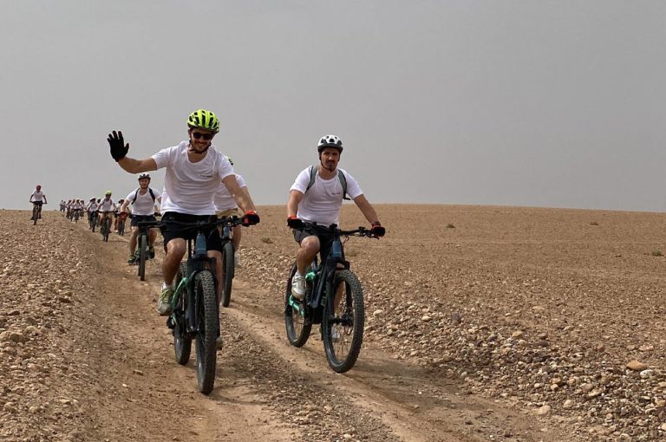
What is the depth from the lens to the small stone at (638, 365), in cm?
726.6
